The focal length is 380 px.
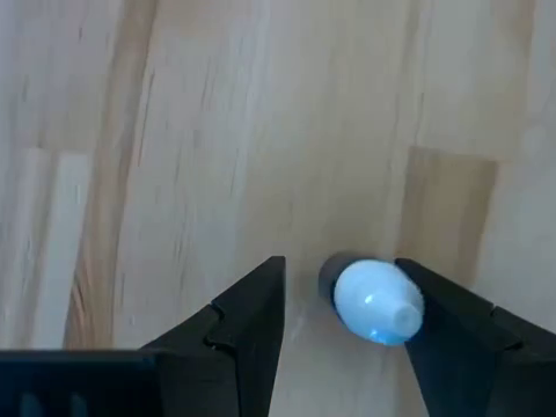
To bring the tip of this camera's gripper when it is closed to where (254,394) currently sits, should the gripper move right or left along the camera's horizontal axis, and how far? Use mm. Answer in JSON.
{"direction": "left", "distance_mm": 24}

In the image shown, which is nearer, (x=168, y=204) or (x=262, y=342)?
(x=262, y=342)

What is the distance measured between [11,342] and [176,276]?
4.9 centimetres

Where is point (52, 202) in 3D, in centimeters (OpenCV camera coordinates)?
(-6.5, -0.2, 11.4)

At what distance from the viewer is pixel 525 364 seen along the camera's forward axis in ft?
0.166

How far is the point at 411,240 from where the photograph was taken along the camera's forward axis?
11.7 cm

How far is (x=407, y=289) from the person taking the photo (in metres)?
0.080

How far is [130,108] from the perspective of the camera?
0.116m

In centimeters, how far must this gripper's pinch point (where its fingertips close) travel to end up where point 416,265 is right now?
2.1

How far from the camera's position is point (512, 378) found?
53 millimetres

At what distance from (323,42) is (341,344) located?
0.313ft

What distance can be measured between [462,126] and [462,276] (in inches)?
1.94

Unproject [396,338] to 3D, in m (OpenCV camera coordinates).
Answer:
(0.025, 0.028, 0.078)

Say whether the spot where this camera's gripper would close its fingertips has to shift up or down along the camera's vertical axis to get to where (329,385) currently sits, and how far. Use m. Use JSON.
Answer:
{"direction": "down", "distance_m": 0.034}

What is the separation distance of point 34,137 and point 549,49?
168 mm

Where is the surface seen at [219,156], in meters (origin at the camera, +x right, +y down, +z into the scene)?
(-0.017, -0.016, 0.116)

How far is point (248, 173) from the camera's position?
11.6 cm

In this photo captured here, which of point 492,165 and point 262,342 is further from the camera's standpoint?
point 492,165

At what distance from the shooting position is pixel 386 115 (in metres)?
0.118

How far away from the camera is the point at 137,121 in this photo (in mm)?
116

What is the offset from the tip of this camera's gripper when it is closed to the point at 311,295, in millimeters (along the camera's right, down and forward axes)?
(-10, 7, 7)

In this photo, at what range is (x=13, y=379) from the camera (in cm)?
3.7

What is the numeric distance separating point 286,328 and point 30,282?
7.5 cm
